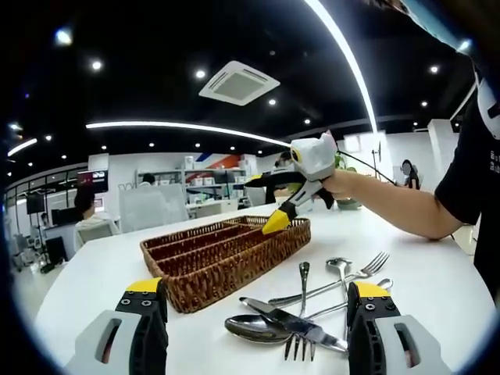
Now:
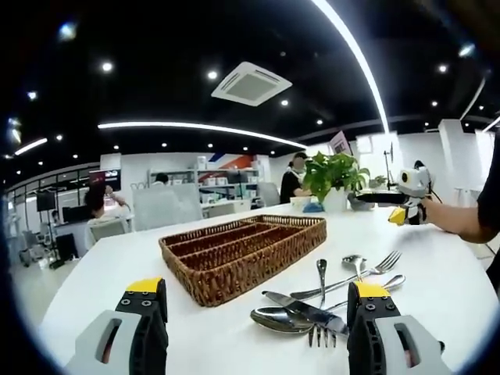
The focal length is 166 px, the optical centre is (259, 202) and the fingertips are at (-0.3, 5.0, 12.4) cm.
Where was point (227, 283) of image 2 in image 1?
[203, 289]
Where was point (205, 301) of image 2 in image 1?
[181, 308]
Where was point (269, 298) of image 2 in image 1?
[247, 304]
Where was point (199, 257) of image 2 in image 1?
[177, 261]
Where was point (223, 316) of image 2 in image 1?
[199, 323]
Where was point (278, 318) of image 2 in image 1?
[254, 327]
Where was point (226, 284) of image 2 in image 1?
[203, 290]
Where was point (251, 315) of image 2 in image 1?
[226, 323]
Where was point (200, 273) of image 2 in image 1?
[174, 278]
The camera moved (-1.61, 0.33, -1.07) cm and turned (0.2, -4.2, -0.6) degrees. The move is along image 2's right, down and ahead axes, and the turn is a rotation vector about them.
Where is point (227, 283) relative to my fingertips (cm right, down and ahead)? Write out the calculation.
Same point in image 1: (203, 289)
Lens distortion: too large to triangulate
Depth by eye ≈ 19.0 cm
Right of the camera ≈ -4.1 cm
Down from the camera ≈ 10.3 cm
Offset = (right, down, depth) − fingertips = (-4.1, 10.3, 19.0) − (-0.3, 5.0, 12.4) = (-3.8, 5.3, 6.6) cm
Between the fingers? no
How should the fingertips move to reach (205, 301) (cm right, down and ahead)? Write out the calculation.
Same point in image 1: (181, 308)
Lens distortion: too large to triangulate
Depth by eye ≈ 17.1 cm
Right of the camera ≈ -6.8 cm
Down from the camera ≈ 12.3 cm
Offset = (right, down, depth) − fingertips = (-6.8, 12.3, 17.1) − (-0.3, 5.0, 12.4) = (-6.5, 7.3, 4.7) cm
Between the fingers? no
